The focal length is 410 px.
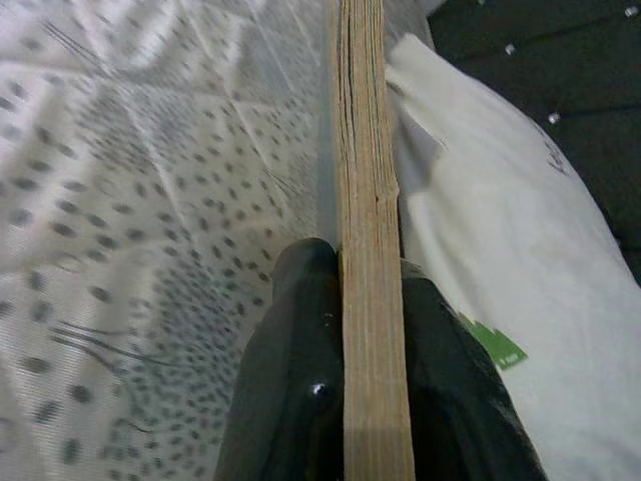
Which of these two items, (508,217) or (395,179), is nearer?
(395,179)

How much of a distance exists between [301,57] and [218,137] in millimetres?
218

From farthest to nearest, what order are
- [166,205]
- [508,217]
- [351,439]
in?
[508,217] > [166,205] > [351,439]

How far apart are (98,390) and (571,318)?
12.35 inches

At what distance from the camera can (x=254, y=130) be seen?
1.054 feet

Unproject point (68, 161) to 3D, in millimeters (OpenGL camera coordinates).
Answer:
(-121, 37, -192)

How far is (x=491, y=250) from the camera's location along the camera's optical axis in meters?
0.34

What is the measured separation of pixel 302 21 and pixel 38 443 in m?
0.50

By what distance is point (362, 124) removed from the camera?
0.255 feet

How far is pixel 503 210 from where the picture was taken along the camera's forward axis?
1.185 ft

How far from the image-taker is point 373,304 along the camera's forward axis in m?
0.06

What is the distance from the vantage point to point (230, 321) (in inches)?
8.92

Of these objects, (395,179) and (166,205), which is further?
(166,205)

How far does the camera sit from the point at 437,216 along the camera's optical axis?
378 mm

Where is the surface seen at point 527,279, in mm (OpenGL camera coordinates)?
(161, -31, -320)

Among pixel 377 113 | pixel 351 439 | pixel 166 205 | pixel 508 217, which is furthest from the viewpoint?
pixel 508 217

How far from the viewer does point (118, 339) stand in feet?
0.58

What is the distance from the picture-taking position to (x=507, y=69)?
0.87 meters

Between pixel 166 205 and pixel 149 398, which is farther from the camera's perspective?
pixel 166 205

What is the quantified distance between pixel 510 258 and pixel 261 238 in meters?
0.20

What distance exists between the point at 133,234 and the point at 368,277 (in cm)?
17.2

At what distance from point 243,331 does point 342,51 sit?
179mm

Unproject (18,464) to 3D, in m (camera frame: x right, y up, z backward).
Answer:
(-0.103, -0.076, -0.137)
